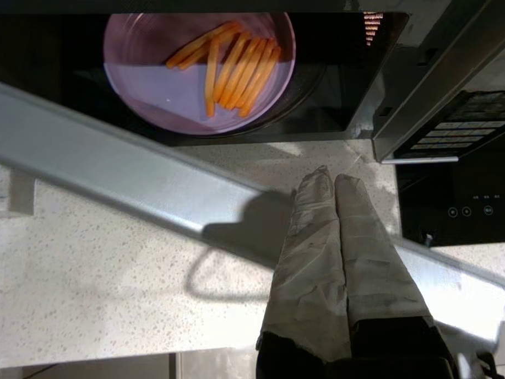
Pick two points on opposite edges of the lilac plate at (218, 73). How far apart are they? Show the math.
Physical size ≈ 19.4 cm
Edge pixels: (107, 74), (291, 73)
Size in pixels = sqrt((291 - 107)^2 + (74 - 73)^2) = 184 px
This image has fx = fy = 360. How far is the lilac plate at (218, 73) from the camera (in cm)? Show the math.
Depth = focal length * physical size / size in pixels = 360 * 19.4 / 184 = 38.0 cm
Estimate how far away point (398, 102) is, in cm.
33.9
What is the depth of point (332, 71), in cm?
42.0
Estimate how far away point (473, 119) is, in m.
0.317
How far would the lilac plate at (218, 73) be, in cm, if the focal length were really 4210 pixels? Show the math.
Depth = focal length * physical size / size in pixels = 4210 * 19.4 / 184 = 443.9 cm
